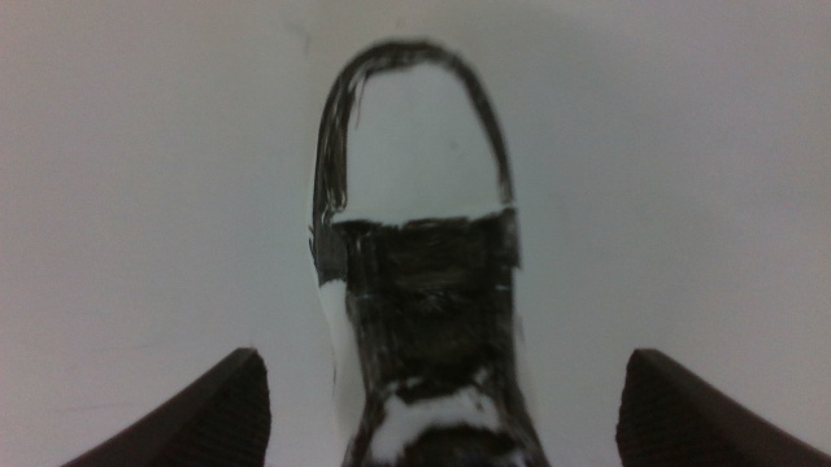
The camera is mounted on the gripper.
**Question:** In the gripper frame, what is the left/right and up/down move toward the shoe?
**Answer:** 0.3in to the left and 1.1in up, then it's aligned.

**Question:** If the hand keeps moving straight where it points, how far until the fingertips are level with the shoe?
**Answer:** Something like 0.8in.

